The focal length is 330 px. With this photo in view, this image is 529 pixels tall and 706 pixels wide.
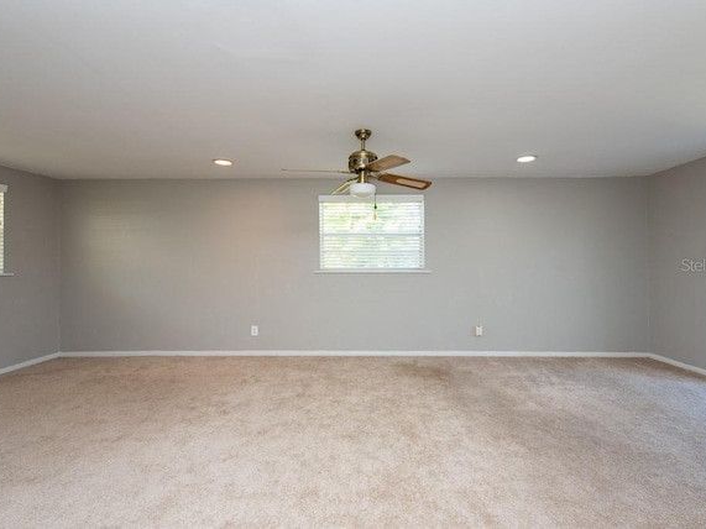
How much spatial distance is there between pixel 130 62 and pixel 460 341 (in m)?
4.17

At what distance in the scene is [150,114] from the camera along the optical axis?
244 centimetres

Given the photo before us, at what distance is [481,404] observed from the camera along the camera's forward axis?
2807 mm

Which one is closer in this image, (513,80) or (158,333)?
(513,80)

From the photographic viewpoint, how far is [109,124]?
2613 mm

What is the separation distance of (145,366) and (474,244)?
14.2 ft

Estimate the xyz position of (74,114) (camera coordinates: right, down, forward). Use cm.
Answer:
(-203, -110, 243)

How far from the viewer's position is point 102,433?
240 centimetres

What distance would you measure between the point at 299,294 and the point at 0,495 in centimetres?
294

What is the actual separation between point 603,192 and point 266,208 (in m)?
4.41

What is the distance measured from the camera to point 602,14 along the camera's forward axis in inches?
56.1

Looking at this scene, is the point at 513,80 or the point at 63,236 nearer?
the point at 513,80

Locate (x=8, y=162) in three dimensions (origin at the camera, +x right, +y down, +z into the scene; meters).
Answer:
(-3.75, -1.11, 3.65)

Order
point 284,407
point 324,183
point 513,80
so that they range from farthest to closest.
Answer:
point 324,183 → point 284,407 → point 513,80

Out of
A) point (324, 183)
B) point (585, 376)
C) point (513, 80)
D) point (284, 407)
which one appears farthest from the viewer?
point (324, 183)

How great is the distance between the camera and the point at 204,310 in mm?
4369

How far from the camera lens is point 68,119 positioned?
2.52 m

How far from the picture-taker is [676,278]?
3.79 m

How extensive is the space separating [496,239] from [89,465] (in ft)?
14.6

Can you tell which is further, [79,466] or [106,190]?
[106,190]

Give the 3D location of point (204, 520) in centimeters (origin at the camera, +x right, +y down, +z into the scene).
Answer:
(-71, 123, 159)

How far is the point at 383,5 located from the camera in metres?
1.39

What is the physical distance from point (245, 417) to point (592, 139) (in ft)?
12.6
